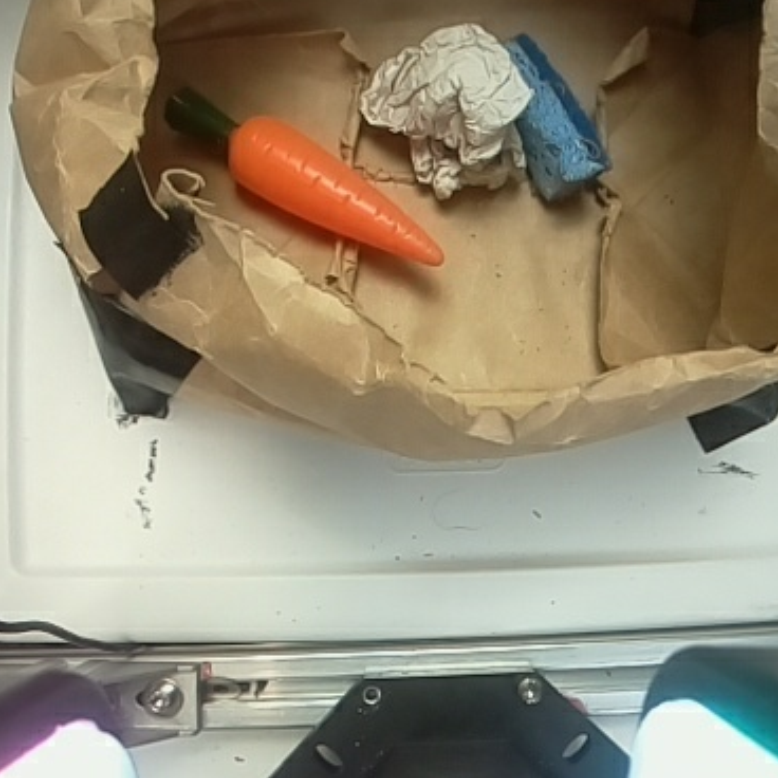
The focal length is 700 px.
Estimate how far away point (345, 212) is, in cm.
26.3
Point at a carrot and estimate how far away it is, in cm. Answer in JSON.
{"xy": [332, 189], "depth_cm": 26.2}
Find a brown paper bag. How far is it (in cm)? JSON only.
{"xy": [352, 364], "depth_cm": 16.3}
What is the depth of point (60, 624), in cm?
27.9
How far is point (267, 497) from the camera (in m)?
0.280
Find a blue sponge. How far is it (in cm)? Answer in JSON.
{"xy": [565, 119], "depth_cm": 26.0}
